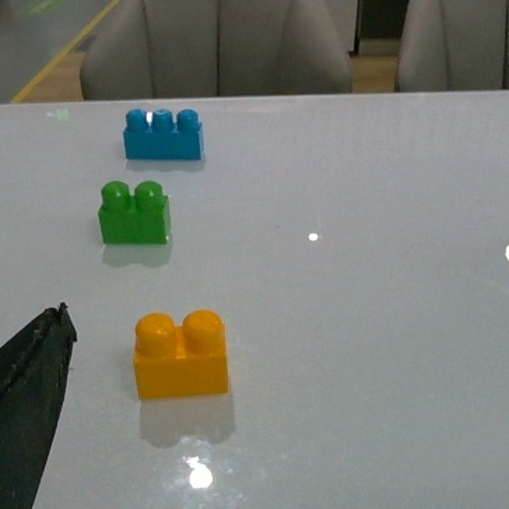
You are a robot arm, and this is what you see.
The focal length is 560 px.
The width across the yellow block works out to 62 mm.
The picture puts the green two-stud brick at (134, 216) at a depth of 534 mm.
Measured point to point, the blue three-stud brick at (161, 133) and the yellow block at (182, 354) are 368 mm apart.
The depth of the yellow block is 374 mm.
